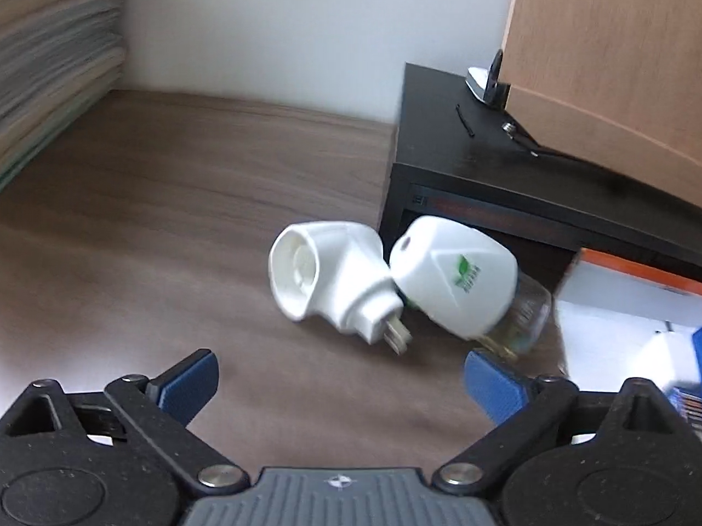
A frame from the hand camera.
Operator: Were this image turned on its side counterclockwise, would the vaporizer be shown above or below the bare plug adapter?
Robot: above
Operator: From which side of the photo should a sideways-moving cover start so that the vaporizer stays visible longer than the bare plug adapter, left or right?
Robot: left
